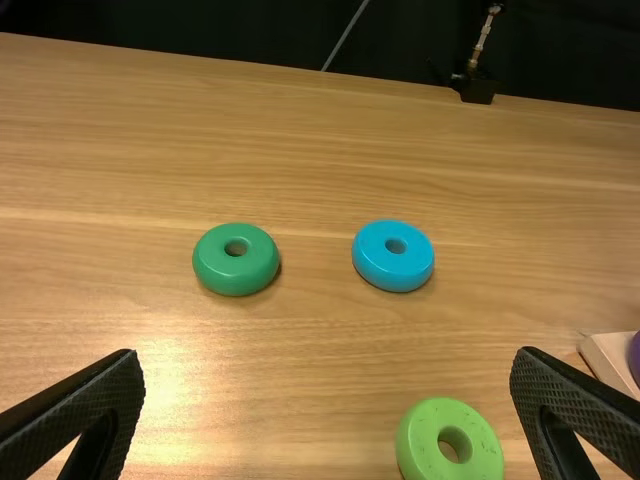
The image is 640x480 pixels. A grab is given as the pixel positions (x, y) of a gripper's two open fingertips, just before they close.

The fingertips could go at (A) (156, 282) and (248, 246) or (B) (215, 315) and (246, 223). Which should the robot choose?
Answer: B

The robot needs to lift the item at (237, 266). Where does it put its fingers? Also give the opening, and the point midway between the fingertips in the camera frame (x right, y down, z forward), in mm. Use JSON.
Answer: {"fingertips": [[177, 266], [292, 263]], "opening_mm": 78, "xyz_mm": [-60, 19, 272]}

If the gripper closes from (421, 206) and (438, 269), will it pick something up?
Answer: No

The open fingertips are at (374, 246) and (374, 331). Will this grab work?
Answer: No

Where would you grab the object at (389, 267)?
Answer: [[339, 242], [443, 280]]

